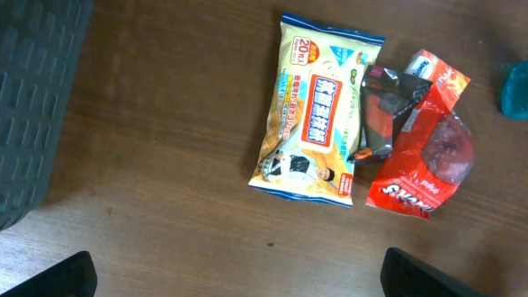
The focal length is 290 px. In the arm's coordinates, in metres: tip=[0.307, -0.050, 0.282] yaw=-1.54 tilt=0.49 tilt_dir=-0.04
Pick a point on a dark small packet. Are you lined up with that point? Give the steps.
Dark small packet: at (393, 90)
Spot straight below the gripper: (231, 195)
Offset right in the image ≈ 0.204 m
Offset up in the image ≈ 0.138 m
Image right, in the arm's axes = (cos(yaw), sin(yaw)) = (cos(-1.54), sin(-1.54)) = (0.031, -1.000)
Image up, in the arm's axes = (-sin(yaw), cos(yaw)) = (1.000, 0.031)
Move = offset right * image right + offset up * image up = 0.204 * (0.031, -1.000) + 0.138 * (1.000, 0.031) = (0.144, -0.200) m
Target = tip + move = (0.307, -0.050) + (0.144, -0.200) = (0.451, -0.250) m
Length of the move = sqrt(0.144^2 + (-0.200)^2) = 0.246 m
Lined up (within 0.02 m)? 0.246 >= 0.02, so no
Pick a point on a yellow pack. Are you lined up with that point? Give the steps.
Yellow pack: at (305, 172)
Spot straight below the gripper: (231, 195)
Offset right in the image ≈ 0.089 m
Offset up in the image ≈ 0.032 m
Image right, in the arm's axes = (cos(yaw), sin(yaw)) = (cos(-1.54), sin(-1.54)) = (0.031, -1.000)
Image up, in the arm's axes = (-sin(yaw), cos(yaw)) = (1.000, 0.031)
Move = offset right * image right + offset up * image up = 0.089 * (0.031, -1.000) + 0.032 * (1.000, 0.031) = (0.035, -0.088) m
Target = tip + move = (0.307, -0.050) + (0.035, -0.088) = (0.342, -0.138) m
Length of the move = sqrt(0.035^2 + (-0.088)^2) = 0.095 m
Lined up (within 0.02 m)? 0.095 >= 0.02, so no
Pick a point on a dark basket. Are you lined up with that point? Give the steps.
Dark basket: at (17, 36)
Spot straight below the gripper: (231, 195)
Offset right in the image ≈ -0.188 m
Offset up in the image ≈ 0.147 m
Image right, in the arm's axes = (cos(yaw), sin(yaw)) = (cos(-1.54), sin(-1.54)) = (0.031, -1.000)
Image up, in the arm's axes = (-sin(yaw), cos(yaw)) = (1.000, 0.031)
Move = offset right * image right + offset up * image up = -0.188 * (0.031, -1.000) + 0.147 * (1.000, 0.031) = (0.141, 0.193) m
Target = tip + move = (0.307, -0.050) + (0.141, 0.193) = (0.448, 0.143) m
Length of the move = sqrt(0.141^2 + 0.193^2) = 0.239 m
Lined up (within 0.02 m)? 0.239 >= 0.02, so no
